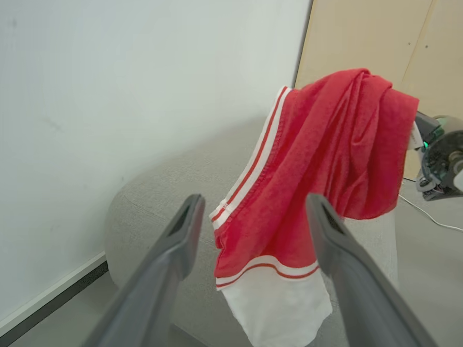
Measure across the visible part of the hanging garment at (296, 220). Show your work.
Physical size ≈ 27.6 cm
Endpoints: (239, 323), (378, 75)
Size in pixels = sqrt((378 - 239)^2 + (323 - 75)^2) = 284 px
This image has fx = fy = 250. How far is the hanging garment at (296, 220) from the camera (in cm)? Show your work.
Distance from the camera = focal length * physical size / size in pixels = 250 * 27.6 / 284 = 24.3 cm
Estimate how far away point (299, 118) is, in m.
0.240
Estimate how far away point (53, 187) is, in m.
0.503
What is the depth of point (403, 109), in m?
0.198
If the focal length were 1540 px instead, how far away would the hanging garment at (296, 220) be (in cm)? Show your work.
Distance from the camera = focal length * physical size / size in pixels = 1540 * 27.6 / 284 = 149.7 cm
